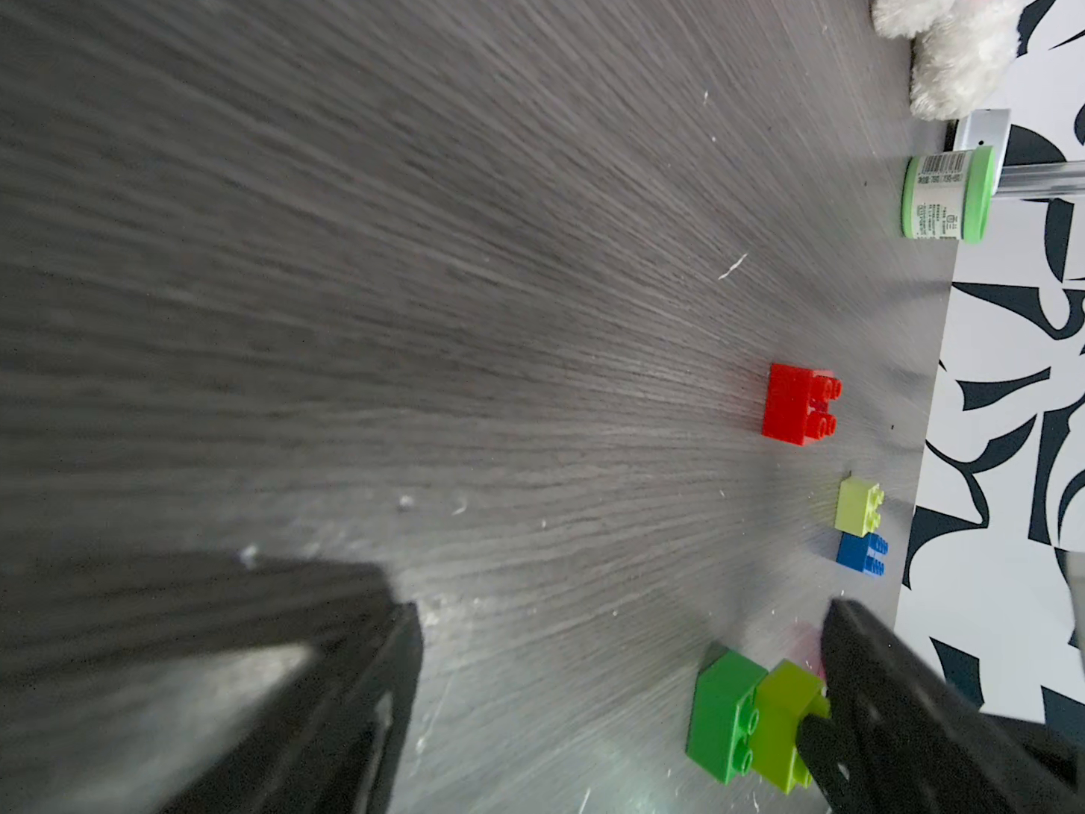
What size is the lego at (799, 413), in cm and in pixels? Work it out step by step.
Actual size ~ 3.1 cm
Edges: (795, 444), (807, 369)
Apparent size = sqrt((807 - 795)**2 + (444 - 369)**2) = 76 px
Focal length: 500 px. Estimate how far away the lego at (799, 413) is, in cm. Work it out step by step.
Depth = focal length * actual size / apparent size = 500 * 3.1 / 76 = 20.4 cm
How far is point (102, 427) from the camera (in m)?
0.062
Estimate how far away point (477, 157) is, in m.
0.098
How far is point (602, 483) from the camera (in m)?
0.142
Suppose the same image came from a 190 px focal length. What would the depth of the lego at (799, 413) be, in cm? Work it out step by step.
Depth = focal length * actual size / apparent size = 190 * 3.1 / 76 = 7.8 cm
